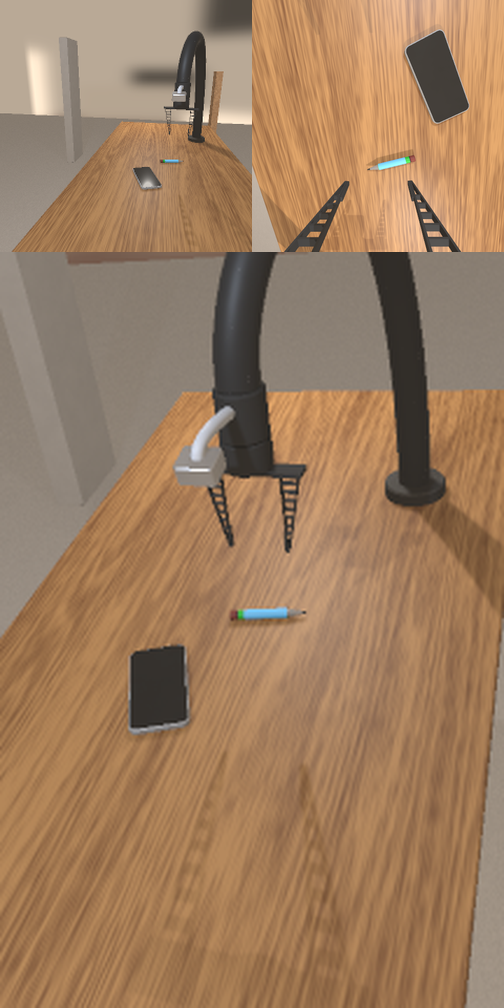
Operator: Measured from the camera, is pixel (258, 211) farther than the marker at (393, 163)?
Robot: yes
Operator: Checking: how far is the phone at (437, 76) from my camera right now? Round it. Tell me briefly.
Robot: The phone at (437, 76) appears at a camera distance of 25 cm.
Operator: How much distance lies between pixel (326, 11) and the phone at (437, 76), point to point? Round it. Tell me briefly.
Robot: The real-world distance between pixel (326, 11) and the phone at (437, 76) is approximately 21 cm.
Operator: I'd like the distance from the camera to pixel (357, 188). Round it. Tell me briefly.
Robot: In this image, the depth of pixel (357, 188) is roughly 31 cm.
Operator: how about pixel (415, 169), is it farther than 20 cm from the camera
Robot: yes
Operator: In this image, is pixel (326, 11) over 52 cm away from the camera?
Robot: no
